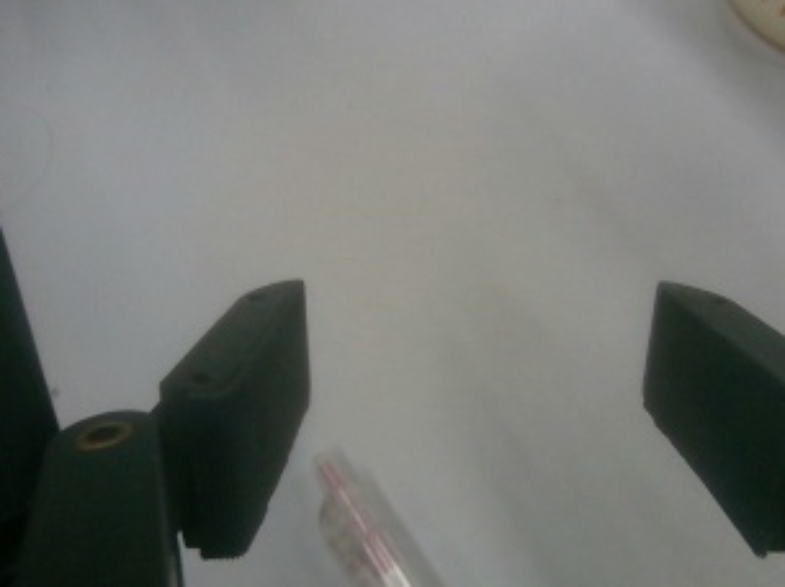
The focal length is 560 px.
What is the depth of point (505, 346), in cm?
18.5
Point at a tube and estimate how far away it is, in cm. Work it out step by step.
Location: (364, 526)
Endpoints: (333, 552), (393, 512)
Apparent span = √((393 - 333)² + (552 - 512)²) = 72 px
Real span ≈ 2.1 cm
Depth = focal length · real span / apparent span = 560 · 2.1 / 72 = 16.3 cm
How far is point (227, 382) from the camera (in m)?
0.07
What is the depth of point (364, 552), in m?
0.16
